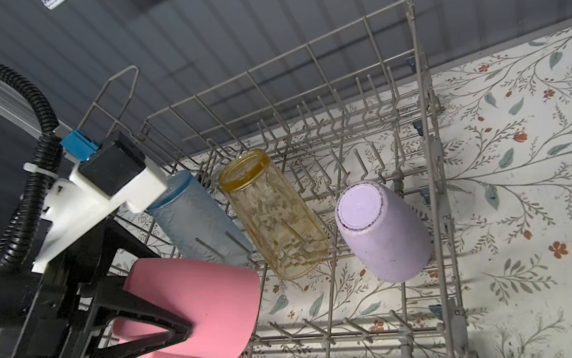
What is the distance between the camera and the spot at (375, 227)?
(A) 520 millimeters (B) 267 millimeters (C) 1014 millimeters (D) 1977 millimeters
(B)
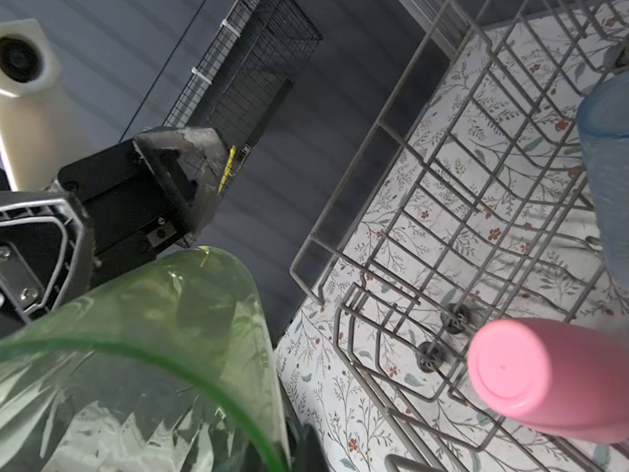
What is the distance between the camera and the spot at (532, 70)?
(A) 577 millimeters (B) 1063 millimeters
(A)
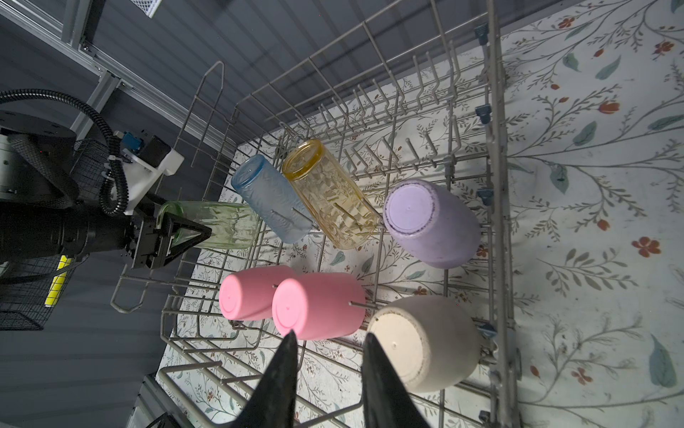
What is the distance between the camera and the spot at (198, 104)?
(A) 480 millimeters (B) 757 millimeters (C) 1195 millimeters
(B)
